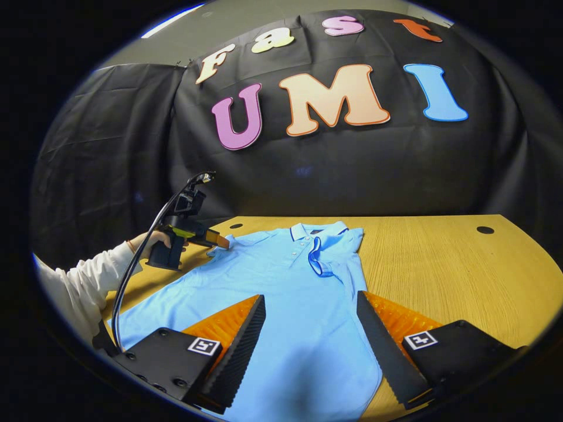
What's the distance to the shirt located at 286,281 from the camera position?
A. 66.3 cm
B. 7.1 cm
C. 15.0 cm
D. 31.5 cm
D
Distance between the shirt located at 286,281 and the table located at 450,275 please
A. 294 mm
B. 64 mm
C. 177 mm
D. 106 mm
A
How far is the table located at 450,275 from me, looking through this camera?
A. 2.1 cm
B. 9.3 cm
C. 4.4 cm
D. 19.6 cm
D
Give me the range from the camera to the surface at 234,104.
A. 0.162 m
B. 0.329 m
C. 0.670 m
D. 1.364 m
C
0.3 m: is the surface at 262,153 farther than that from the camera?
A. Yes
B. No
A
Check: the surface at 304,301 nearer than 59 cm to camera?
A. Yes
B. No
A
